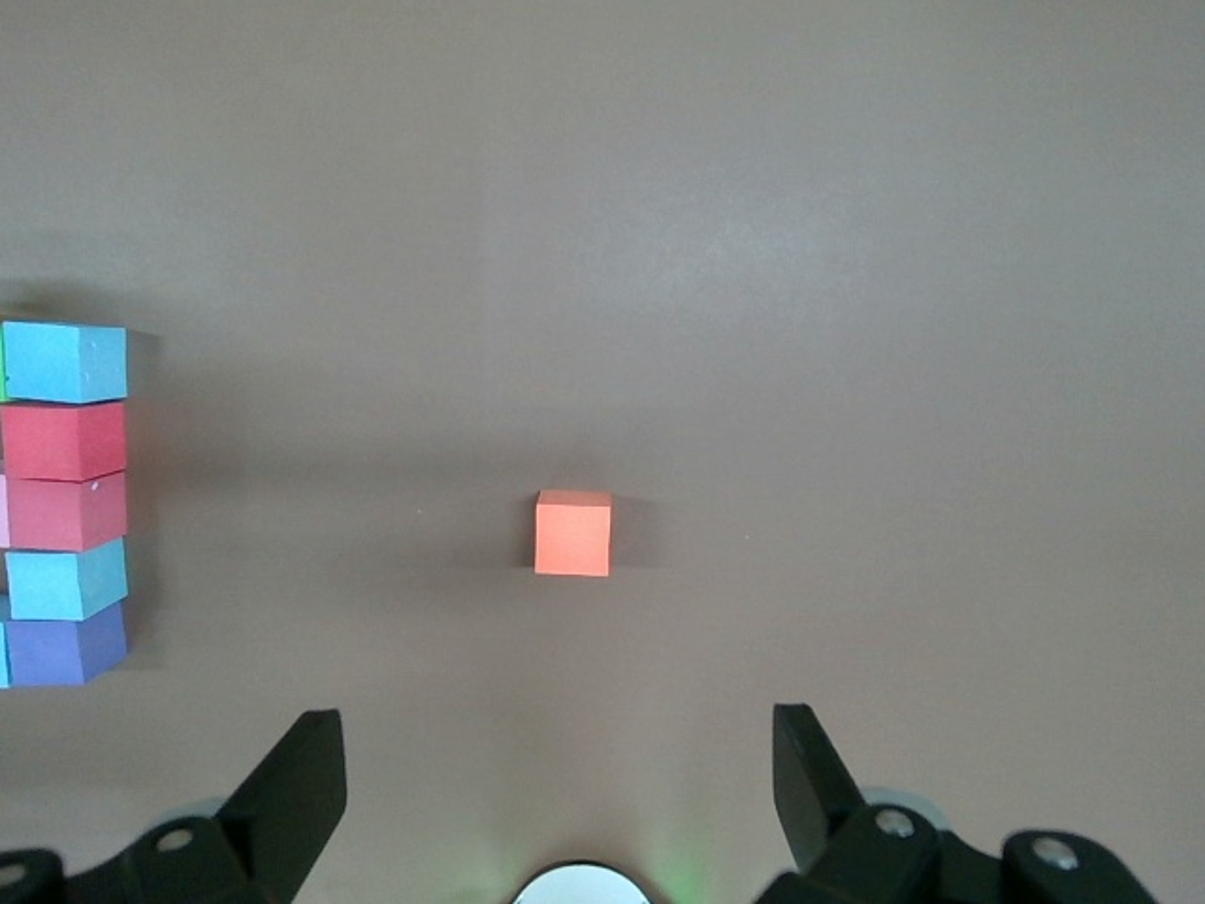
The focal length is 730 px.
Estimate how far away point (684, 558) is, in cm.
66.9
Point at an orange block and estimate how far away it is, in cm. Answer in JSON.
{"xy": [571, 518], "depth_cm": 60.3}
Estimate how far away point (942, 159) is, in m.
0.613
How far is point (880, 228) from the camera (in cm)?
62.3
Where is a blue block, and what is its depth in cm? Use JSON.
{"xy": [57, 362], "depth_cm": 57.4}
